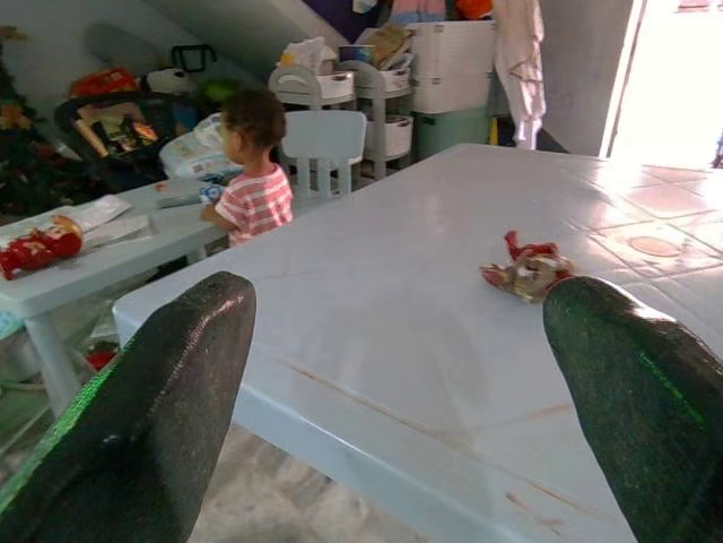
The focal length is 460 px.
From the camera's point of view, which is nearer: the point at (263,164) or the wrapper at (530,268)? the wrapper at (530,268)
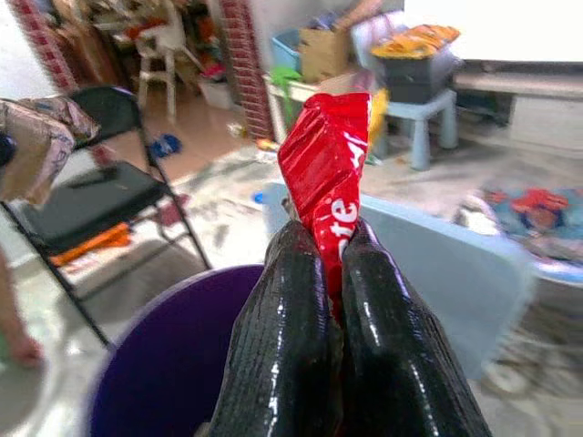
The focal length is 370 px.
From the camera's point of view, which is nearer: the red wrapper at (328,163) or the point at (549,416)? the red wrapper at (328,163)
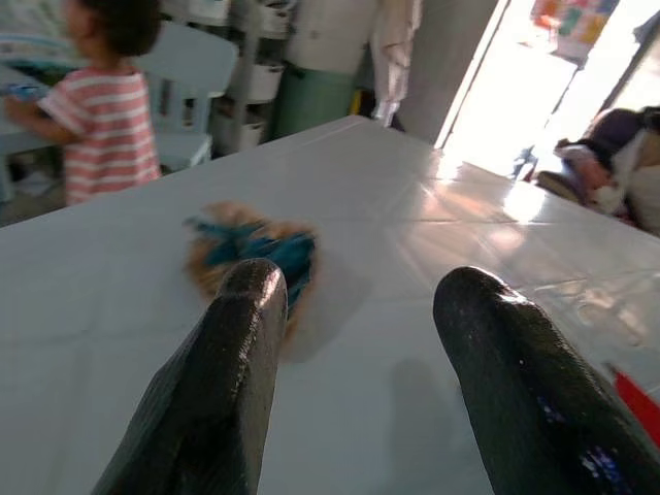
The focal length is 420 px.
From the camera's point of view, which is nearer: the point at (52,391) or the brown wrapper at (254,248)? the point at (52,391)
